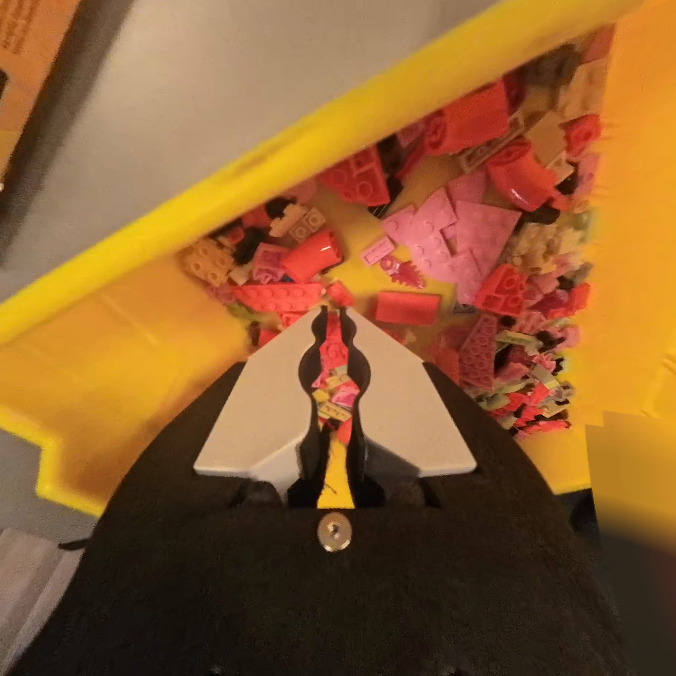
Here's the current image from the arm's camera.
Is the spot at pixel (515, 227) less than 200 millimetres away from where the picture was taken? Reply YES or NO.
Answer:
YES
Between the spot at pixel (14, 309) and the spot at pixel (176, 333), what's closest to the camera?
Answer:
It looks like the spot at pixel (14, 309) is nearer.
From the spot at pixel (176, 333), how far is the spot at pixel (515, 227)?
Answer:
Around 162 millimetres.
